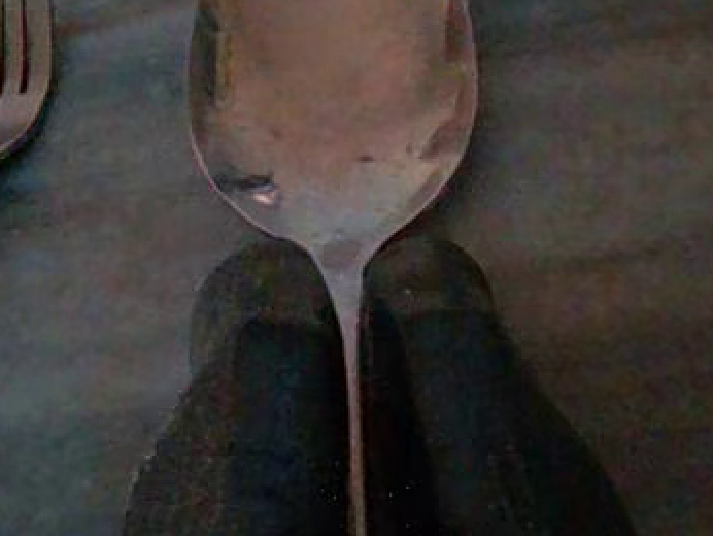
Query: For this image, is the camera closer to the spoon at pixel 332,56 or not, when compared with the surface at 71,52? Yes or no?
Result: yes
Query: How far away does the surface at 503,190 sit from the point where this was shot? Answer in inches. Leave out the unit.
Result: 4
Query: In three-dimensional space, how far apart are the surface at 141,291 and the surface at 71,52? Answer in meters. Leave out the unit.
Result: 0.06
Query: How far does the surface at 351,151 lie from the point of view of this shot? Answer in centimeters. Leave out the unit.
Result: 11
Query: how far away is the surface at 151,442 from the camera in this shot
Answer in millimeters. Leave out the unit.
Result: 98
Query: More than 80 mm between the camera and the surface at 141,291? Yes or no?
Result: yes
